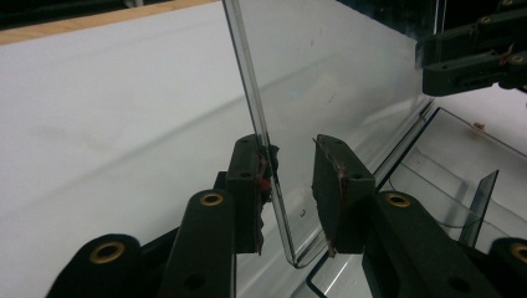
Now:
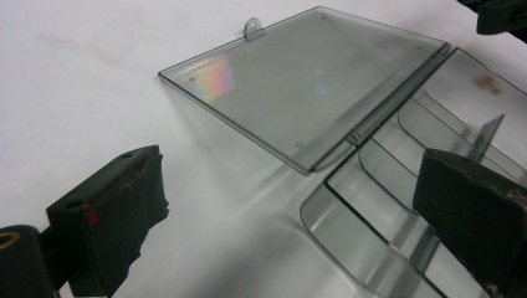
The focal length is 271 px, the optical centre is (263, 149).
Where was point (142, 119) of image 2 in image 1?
[127, 207]
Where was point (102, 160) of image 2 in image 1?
hidden
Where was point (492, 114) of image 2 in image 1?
[488, 169]
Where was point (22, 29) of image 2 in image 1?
[20, 123]
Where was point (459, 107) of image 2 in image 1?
[452, 163]
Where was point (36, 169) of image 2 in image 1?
[13, 275]
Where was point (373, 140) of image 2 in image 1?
hidden
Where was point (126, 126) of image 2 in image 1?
[111, 216]
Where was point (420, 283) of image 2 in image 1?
out of view
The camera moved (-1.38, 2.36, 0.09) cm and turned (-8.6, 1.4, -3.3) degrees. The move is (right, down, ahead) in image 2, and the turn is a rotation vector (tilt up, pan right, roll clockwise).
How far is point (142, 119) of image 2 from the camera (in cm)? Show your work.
Same point in image 1: (127, 207)
Lens distortion: small
Without the rotation = (127, 207) rotated by (8.6, -1.4, 3.3) degrees = (119, 158)
Parallax in y = 158 - 119 = 39 px
Pixels from centre = 158 - 149 = 9 px
Depth = (focal length · move down - pixels from centre · move ahead) / parallax = (271 · 2.36 - 9 · 0.09) / 39 = (639.56 - 0.81) / 39 = 638.75 / 39 = 16.4 cm
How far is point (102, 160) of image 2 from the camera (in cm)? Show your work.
Same point in image 1: hidden, so can't triangulate
Estimated depth ≈ 14.2 cm
